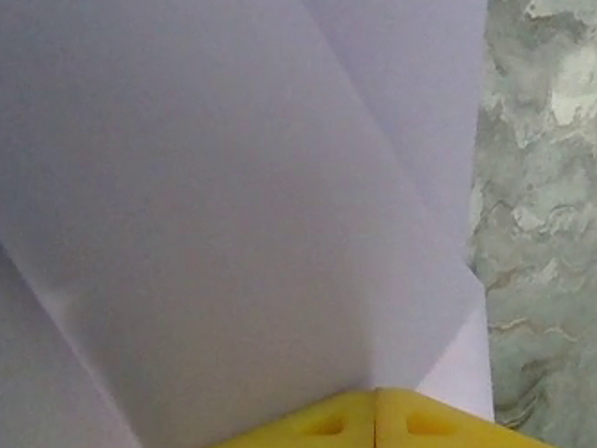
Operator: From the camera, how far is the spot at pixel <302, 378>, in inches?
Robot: 3
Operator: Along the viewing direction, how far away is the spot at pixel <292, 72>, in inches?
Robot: 3
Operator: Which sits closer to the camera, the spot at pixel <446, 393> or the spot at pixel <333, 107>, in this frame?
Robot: spot at pixel <333, 107>
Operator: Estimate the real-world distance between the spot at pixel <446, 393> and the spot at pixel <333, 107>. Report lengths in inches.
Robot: 2
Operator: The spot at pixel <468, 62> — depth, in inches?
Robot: 4
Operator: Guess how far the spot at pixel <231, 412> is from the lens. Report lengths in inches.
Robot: 3
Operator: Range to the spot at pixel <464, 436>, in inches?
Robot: 3
